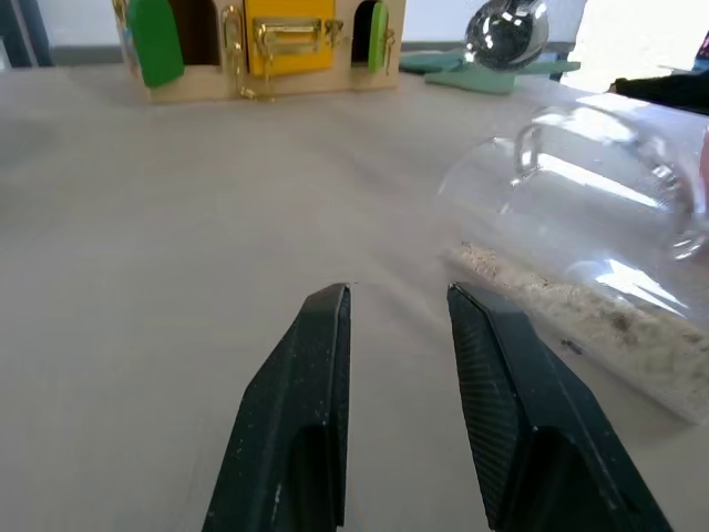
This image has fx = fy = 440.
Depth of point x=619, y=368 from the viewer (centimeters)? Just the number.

16.3

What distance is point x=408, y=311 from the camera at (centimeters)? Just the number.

18.8

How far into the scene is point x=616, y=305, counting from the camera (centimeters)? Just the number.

18.0

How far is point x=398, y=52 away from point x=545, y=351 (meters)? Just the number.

0.546

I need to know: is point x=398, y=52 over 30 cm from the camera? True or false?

True.

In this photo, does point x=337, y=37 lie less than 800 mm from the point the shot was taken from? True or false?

True.

